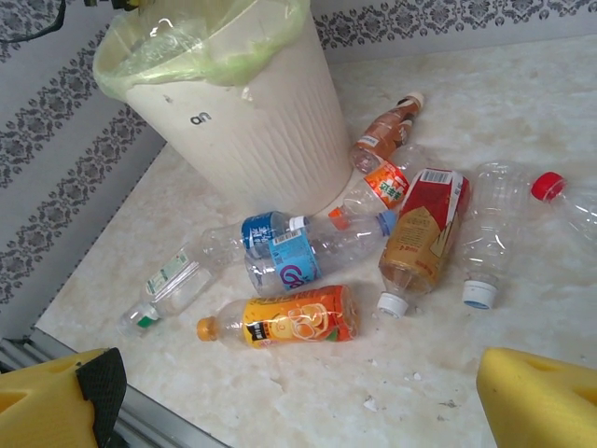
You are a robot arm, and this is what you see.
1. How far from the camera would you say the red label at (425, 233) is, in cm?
About 39.9 centimeters.
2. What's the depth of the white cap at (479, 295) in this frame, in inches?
About 14.5 inches.
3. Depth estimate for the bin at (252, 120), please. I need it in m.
About 0.402 meters.
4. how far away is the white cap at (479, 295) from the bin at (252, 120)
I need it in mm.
About 300 millimeters.
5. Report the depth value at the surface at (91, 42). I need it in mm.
About 764 millimeters.
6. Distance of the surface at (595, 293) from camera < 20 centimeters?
No.
